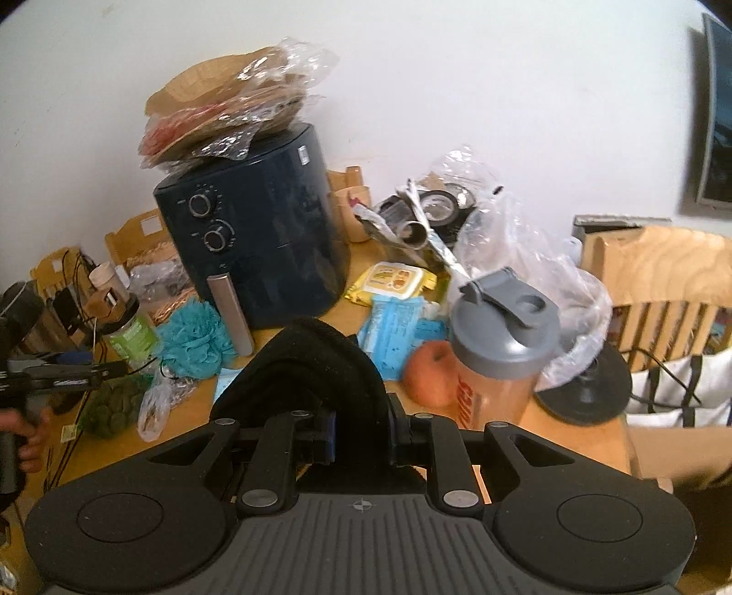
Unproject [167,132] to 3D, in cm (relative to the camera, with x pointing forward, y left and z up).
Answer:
(29.3, 21.3, 20.4)

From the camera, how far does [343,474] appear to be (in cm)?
10.7

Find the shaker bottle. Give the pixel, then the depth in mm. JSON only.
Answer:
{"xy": [499, 357], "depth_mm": 222}

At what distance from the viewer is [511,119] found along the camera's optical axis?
1.919ft

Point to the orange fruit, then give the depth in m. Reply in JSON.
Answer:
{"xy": [433, 373], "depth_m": 0.356}

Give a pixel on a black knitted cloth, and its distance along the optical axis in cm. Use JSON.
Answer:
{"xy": [307, 366], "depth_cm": 13.6}

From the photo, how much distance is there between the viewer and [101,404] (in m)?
0.41

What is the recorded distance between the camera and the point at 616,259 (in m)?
0.35

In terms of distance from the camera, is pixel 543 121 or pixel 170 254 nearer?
pixel 543 121

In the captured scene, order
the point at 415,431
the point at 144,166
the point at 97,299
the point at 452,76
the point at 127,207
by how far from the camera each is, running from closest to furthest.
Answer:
the point at 415,431, the point at 144,166, the point at 97,299, the point at 452,76, the point at 127,207

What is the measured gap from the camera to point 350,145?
0.66 m

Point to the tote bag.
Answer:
(677,389)

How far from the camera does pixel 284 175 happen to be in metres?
0.39

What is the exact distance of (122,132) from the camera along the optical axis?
63.7 centimetres

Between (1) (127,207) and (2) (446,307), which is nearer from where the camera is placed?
(2) (446,307)

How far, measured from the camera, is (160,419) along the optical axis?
422mm

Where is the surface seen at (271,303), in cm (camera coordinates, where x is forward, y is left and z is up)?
(48.5, 13.0, 2.1)

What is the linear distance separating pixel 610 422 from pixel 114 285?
2.391 feet

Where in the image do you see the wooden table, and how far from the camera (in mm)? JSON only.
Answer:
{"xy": [540, 421], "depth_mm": 338}

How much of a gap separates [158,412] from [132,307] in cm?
18.2

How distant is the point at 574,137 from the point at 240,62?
0.69 m

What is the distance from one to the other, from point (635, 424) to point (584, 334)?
0.607ft
